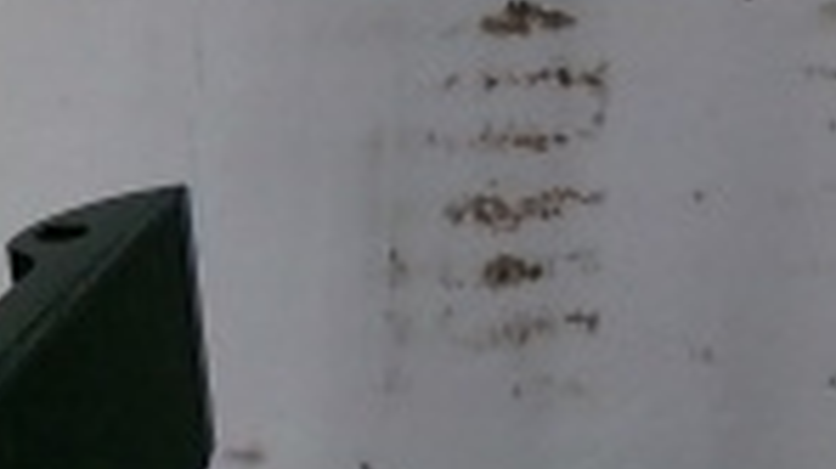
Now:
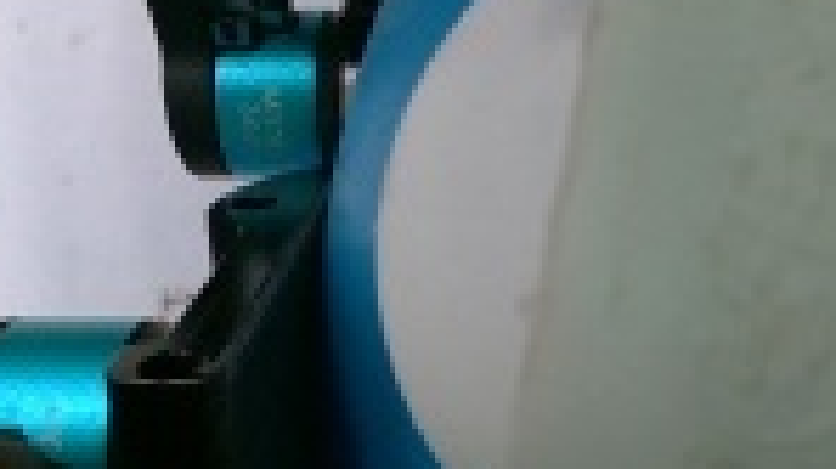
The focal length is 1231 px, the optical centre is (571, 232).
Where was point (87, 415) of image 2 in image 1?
moved
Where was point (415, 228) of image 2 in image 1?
moved
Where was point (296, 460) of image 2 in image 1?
on the gripper
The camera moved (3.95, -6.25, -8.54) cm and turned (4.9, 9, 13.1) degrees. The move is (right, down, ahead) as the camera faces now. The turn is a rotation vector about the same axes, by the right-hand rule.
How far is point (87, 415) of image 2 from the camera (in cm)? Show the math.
Match in image 1: it moved, so can't triangulate
Estimated depth ≈ 8.1 cm
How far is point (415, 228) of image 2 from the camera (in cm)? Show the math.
Match in image 1: it moved, so can't triangulate
Estimated depth ≈ 7.2 cm
